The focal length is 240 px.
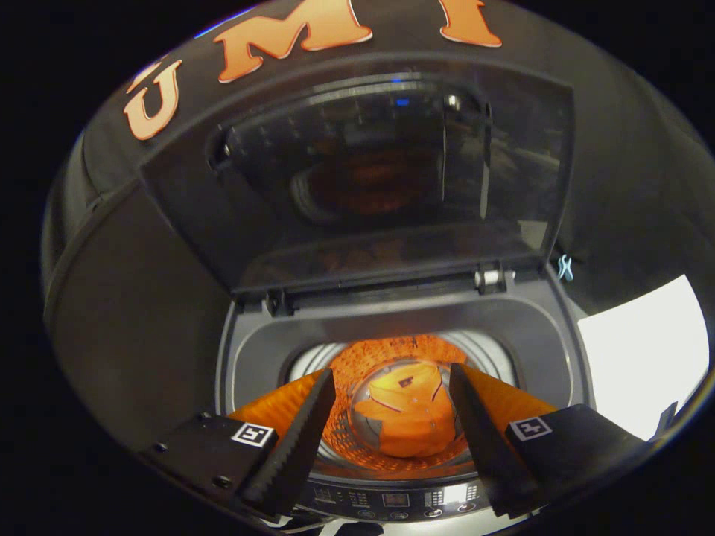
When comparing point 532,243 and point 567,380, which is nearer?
point 567,380

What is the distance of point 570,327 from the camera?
16.1 centimetres

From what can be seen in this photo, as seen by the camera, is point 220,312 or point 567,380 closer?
point 567,380

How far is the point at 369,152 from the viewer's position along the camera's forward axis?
16.7 centimetres

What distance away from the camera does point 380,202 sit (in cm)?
20.0

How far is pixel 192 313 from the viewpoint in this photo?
235 millimetres

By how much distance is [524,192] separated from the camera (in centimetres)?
17.2

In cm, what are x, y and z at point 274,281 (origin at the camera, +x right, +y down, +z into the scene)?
(-10.1, 1.8, 27.8)

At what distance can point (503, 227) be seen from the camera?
0.204 m

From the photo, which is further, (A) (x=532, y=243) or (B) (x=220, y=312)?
(B) (x=220, y=312)

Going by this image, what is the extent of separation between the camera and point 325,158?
0.171 meters

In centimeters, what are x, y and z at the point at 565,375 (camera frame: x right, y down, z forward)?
(18.1, 11.2, 12.9)

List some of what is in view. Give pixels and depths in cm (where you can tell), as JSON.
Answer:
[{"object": "orange clothes", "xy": [407, 420]}, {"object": "drum", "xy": [383, 353]}, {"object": "control panel", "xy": [391, 500]}, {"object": "washing machine", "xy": [249, 357], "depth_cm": 25.2}, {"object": "lid", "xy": [383, 179]}]

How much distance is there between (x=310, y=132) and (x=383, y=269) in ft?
0.562

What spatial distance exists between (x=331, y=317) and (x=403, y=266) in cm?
10.3

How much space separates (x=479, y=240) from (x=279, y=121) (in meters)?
0.225

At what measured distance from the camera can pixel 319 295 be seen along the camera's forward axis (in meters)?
0.287

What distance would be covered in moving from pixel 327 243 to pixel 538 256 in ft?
0.784
